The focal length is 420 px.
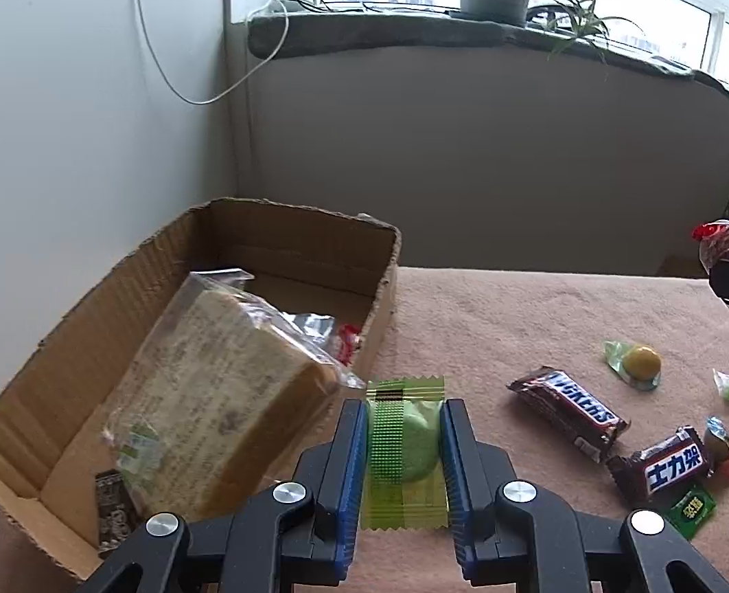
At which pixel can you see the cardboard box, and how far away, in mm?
(68, 342), 207 mm

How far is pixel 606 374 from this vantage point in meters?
0.256

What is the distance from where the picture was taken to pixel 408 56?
60.3 cm

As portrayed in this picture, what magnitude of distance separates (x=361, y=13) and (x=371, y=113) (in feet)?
0.584

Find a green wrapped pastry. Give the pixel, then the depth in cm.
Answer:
[404, 446], 11.0 cm

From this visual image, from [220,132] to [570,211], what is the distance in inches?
26.46

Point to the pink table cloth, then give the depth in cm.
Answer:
[480, 328], 29.4 cm

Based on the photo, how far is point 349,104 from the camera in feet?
2.155

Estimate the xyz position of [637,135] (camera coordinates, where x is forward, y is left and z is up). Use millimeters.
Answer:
(650, -519, 317)

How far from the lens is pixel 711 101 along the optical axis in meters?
0.575

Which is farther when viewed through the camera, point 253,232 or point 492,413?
point 253,232

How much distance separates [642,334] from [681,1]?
5.531 ft

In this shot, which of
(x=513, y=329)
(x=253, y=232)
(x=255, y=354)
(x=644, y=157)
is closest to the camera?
(x=255, y=354)

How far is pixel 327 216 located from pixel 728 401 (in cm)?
33.8

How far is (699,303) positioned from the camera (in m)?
0.315

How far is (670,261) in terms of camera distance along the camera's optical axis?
834mm

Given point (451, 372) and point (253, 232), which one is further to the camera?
point (253, 232)

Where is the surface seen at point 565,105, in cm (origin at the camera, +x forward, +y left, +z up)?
(63.0, -34.8, 34.1)

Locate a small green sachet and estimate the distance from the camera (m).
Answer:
(692, 510), 0.164 m

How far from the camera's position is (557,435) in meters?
0.222

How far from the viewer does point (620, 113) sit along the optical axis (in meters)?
0.627
